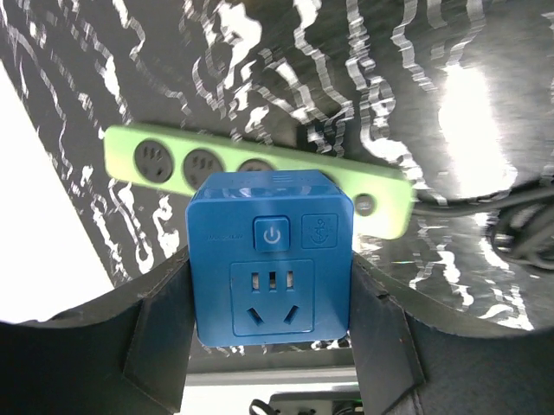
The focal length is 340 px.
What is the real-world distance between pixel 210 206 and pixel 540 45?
0.23 m

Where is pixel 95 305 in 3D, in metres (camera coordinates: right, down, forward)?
(-0.044, 0.023, 0.080)

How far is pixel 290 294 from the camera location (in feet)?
0.41

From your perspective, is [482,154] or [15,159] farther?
[15,159]

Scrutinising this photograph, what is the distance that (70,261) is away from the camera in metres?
0.39

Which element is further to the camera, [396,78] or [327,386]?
[327,386]

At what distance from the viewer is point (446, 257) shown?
26.5cm

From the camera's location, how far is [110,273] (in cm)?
37.4

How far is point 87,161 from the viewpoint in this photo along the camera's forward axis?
0.33 m

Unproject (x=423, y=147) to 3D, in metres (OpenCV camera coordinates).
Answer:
(0.105, -0.046, 0.242)

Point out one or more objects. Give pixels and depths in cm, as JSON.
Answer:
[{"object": "blue cube plug adapter", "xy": [270, 238], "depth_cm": 11.7}, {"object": "light green power strip", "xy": [164, 164], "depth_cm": 27.1}]

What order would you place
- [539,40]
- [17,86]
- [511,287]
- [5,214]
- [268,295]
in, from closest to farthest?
[268,295]
[539,40]
[511,287]
[17,86]
[5,214]

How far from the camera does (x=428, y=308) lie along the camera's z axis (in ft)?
0.27

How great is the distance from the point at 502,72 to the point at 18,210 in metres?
0.46

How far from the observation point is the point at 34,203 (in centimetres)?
36.9

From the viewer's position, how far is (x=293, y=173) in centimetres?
15.5

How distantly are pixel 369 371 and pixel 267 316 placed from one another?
0.129 feet

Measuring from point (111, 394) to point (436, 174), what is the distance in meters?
0.24
